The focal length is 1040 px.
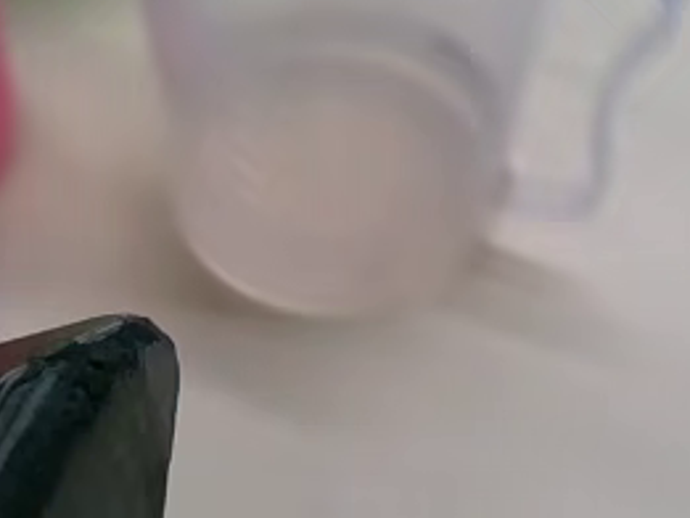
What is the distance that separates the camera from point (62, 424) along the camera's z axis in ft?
0.231

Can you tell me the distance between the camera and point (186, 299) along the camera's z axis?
0.262 m

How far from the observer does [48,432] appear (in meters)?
0.069

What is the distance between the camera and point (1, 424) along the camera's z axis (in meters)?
0.068

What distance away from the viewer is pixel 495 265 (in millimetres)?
274

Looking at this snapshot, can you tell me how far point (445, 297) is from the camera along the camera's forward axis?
0.268 meters

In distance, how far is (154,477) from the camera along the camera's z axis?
91mm

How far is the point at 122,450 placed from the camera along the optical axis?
8.1 cm
